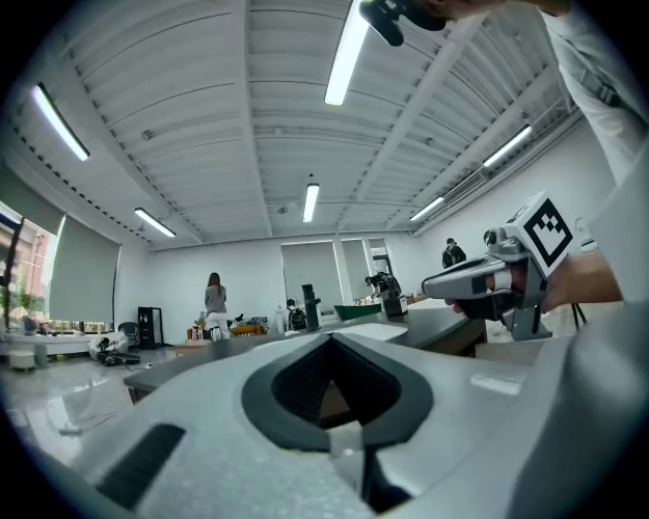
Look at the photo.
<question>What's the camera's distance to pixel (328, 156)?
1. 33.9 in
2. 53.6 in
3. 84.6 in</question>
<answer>3</answer>
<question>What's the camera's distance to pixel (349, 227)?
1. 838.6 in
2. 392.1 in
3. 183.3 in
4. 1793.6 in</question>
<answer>3</answer>
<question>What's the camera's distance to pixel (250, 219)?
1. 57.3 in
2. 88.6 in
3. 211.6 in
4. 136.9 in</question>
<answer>4</answer>
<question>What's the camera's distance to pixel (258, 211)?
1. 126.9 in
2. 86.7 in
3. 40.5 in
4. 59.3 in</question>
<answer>1</answer>
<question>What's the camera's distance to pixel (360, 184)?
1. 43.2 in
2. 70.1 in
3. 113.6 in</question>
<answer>3</answer>
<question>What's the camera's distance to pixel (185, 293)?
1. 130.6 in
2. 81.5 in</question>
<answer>1</answer>
